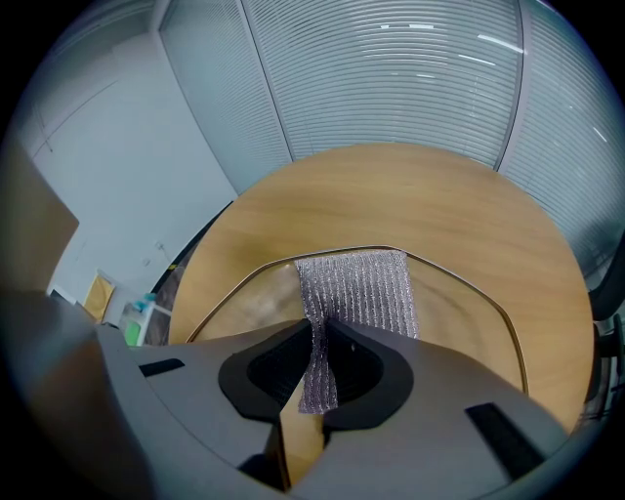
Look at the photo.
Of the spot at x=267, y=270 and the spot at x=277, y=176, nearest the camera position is the spot at x=267, y=270.
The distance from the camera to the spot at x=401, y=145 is 459 millimeters.
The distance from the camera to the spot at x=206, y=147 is 1162 millimeters.
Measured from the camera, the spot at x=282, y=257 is 234 millimeters away.
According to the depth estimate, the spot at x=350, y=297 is 111 millimeters from the camera.
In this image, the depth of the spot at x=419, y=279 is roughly 164 millimeters.
